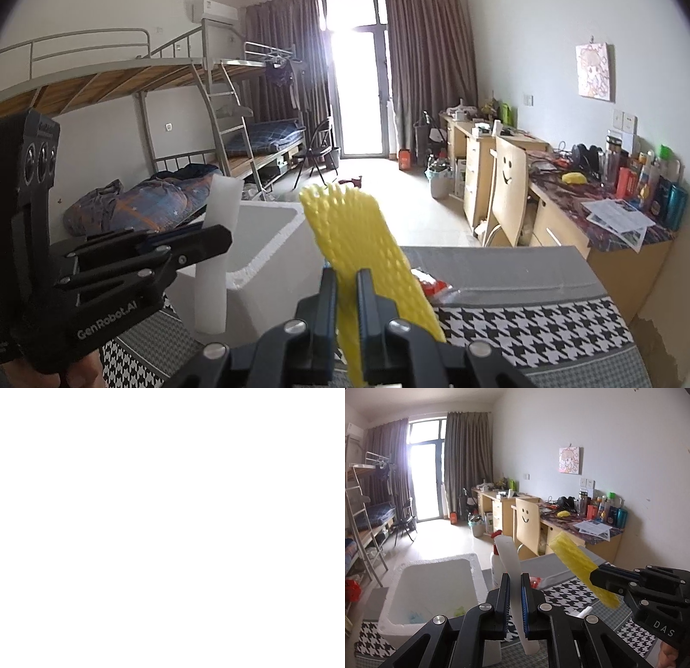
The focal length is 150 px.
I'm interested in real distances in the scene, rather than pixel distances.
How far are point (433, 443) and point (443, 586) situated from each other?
362.8 cm

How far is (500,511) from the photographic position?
1.789m

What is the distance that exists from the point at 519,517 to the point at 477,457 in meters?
2.575

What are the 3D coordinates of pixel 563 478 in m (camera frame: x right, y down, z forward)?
(0.483, -0.528, 1.505)

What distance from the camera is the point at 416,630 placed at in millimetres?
111

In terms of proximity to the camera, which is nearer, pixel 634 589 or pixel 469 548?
pixel 634 589

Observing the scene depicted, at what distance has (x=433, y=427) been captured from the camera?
8.236 ft

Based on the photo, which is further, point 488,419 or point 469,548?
point 488,419

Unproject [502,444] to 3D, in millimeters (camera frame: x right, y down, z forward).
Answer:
(-293, -1691, 2701)

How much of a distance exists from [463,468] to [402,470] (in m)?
1.435

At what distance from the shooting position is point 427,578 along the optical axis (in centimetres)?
24.2

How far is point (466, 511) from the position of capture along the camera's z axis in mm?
2961

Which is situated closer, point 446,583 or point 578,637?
point 578,637

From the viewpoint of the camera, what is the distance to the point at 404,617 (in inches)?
6.09

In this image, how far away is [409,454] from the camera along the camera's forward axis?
7.896ft

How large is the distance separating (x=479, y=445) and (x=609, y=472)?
117.72 inches

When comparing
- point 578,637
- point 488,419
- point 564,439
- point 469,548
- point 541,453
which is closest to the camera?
point 578,637

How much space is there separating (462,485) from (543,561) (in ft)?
10.279

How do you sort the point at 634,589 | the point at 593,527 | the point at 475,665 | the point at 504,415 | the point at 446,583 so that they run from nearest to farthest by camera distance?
1. the point at 475,665
2. the point at 634,589
3. the point at 446,583
4. the point at 593,527
5. the point at 504,415

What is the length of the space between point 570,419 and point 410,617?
1792 millimetres

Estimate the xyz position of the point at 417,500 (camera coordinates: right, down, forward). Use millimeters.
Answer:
(-2303, -686, 2901)

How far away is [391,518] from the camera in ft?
7.187

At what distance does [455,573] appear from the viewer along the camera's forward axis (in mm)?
263
